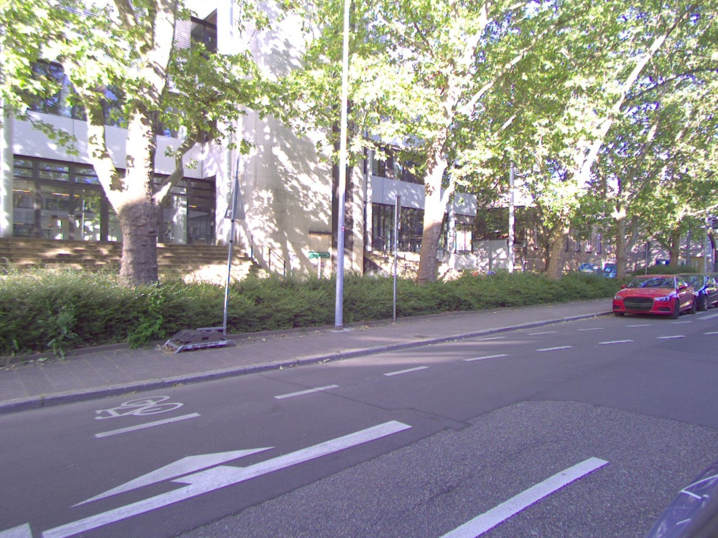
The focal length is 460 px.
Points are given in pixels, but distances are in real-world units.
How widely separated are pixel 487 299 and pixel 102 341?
11757mm

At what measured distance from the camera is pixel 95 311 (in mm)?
7301

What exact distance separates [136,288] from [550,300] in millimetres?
15543

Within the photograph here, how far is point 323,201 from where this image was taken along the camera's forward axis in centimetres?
2062

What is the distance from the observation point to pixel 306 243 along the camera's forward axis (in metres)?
20.0

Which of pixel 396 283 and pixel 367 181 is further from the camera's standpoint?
pixel 367 181

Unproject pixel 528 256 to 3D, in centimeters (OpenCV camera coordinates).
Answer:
(1597, -114, 4423)

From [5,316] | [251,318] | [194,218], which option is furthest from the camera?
[194,218]

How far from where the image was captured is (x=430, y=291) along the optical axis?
13.6 metres

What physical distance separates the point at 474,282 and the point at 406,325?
6.27m

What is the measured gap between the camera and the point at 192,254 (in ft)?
53.3

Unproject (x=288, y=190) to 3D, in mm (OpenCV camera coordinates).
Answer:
(-3033, -3244, 19319)

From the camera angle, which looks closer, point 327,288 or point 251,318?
point 251,318

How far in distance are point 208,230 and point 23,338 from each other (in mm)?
18140

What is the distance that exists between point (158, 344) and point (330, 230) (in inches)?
541

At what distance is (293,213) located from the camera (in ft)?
64.1

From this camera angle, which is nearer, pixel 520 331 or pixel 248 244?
pixel 520 331

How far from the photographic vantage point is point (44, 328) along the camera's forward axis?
6.68m

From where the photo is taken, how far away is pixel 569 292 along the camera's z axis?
64.3 feet

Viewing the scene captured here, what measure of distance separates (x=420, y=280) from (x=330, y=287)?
330cm

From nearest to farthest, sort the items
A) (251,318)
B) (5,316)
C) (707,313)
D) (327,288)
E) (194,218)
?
(5,316) < (251,318) < (327,288) < (707,313) < (194,218)

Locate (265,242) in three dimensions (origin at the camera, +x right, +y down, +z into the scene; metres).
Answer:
(-3.93, -1.07, 18.87)

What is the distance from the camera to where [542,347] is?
9096mm
